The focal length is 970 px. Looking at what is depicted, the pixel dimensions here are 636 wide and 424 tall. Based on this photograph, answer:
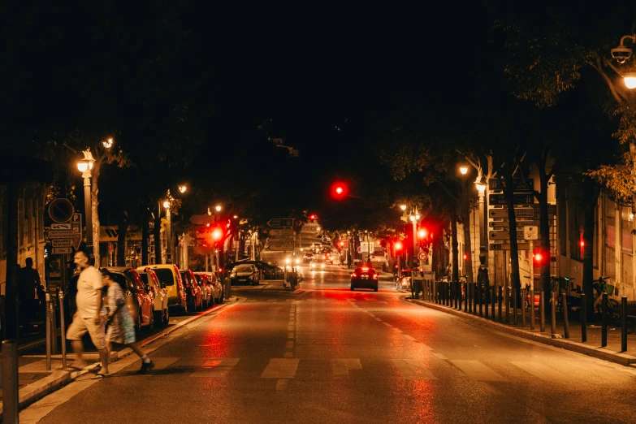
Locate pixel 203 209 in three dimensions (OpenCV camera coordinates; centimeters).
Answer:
(-687, -12, 5825)

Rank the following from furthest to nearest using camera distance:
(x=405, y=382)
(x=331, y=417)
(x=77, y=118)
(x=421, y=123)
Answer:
(x=421, y=123), (x=77, y=118), (x=405, y=382), (x=331, y=417)

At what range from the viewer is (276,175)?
60219 mm

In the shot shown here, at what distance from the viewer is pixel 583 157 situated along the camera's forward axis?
88.4ft

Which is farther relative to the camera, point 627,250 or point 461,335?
point 627,250

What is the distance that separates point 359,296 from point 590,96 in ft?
85.6

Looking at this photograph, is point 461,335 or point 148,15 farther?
point 461,335

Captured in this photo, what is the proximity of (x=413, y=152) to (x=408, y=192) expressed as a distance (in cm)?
1578

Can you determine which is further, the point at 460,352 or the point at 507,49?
the point at 507,49

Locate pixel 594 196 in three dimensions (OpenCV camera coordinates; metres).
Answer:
(7.49, -0.43, 26.27)

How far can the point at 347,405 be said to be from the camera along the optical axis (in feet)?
35.9

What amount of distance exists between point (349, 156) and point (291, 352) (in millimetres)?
35722

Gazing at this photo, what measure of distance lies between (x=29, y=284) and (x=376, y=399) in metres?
15.9

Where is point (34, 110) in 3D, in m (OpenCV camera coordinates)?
(-4.90, -1.76, 16.78)

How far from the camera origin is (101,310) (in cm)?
1426

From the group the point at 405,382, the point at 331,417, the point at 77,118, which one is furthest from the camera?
the point at 77,118

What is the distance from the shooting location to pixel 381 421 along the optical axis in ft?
32.4

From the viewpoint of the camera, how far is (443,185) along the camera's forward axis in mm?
42906

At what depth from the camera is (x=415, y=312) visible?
33.9 meters

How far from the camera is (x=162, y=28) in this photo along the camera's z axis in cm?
1820

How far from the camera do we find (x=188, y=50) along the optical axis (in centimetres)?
2291

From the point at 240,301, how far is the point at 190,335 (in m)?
21.7

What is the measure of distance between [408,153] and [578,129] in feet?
22.8
